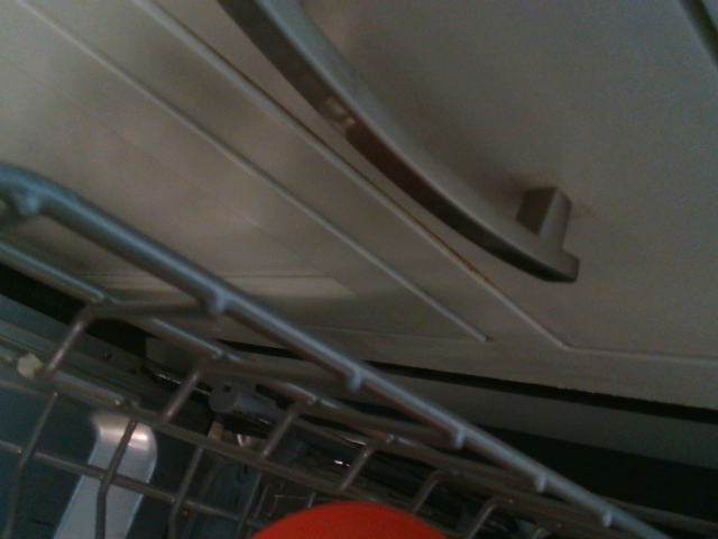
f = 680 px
Is the camera more than 30 centimeters away from the grey handle at pixel [393, 168]? (Y/N)
N.
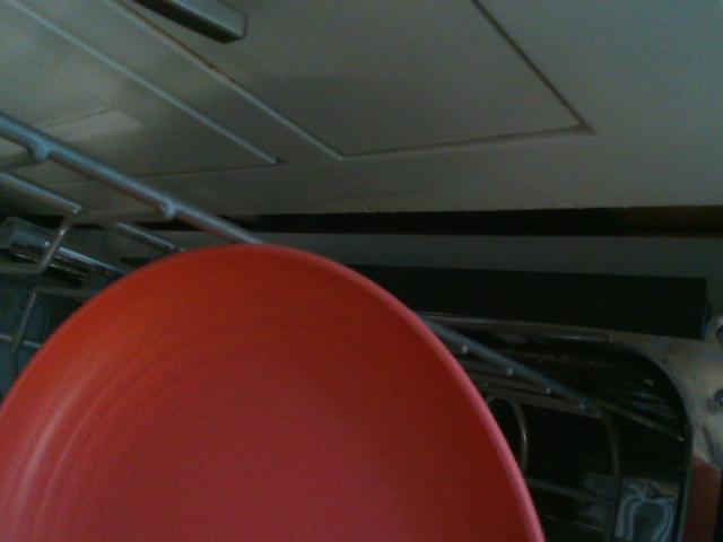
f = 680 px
Is the camera more than 40 centimeters away from the spot at pixel [421, 22]? (Y/N)
N.
